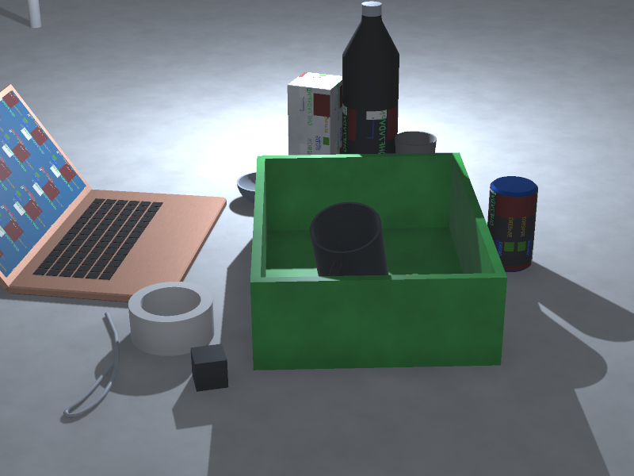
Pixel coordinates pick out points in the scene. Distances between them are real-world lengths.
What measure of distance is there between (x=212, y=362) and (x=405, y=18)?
5.591 feet

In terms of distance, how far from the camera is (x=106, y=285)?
1554 mm

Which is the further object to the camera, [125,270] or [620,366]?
[125,270]

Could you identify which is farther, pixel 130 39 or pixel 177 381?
pixel 130 39

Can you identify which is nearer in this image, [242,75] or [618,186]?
[618,186]

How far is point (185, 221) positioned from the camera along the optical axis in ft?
5.703

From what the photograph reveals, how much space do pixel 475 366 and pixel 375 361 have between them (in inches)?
4.83

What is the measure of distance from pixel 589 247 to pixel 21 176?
846mm

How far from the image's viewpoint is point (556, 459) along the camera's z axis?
3.990 feet

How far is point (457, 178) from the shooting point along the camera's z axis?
1637 millimetres

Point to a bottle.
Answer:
(370, 86)

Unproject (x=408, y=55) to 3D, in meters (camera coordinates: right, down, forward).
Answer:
(0.205, -0.407, 2.557)

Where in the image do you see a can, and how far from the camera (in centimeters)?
[513, 220], 156.8 centimeters

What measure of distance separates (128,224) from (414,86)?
847mm

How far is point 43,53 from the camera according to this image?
259.3 cm

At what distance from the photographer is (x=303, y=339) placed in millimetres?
1363

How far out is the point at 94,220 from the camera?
5.720 feet

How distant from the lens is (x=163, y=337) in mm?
1400

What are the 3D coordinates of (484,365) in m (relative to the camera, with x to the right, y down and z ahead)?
(0.203, 0.154, 1.386)
